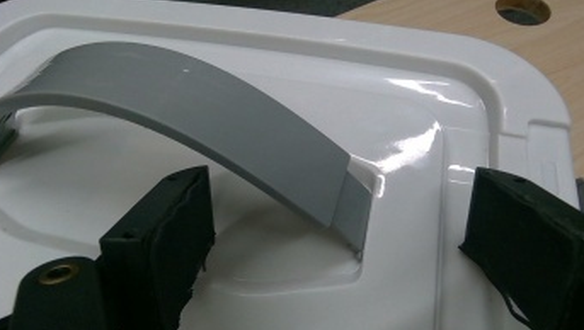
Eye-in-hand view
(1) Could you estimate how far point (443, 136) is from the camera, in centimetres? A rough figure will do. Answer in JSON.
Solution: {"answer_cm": 16}
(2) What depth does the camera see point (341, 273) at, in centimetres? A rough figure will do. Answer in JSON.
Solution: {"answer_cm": 12}
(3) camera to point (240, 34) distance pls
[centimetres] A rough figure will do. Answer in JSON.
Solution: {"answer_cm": 20}
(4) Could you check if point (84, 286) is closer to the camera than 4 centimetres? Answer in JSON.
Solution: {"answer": false}
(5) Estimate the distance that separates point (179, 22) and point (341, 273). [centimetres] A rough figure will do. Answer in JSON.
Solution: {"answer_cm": 16}
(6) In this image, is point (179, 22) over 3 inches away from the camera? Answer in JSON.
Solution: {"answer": true}
